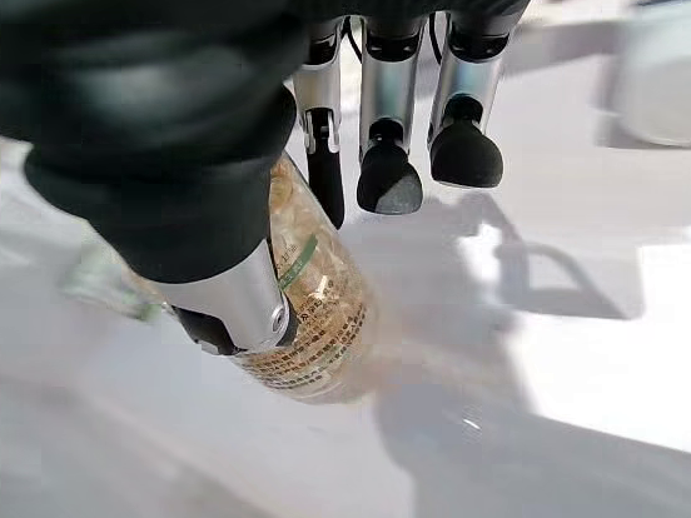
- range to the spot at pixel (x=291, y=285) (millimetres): 93
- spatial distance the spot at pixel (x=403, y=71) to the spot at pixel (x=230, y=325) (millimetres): 79
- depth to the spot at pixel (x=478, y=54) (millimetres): 92
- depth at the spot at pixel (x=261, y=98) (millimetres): 49
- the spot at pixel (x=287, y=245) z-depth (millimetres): 88
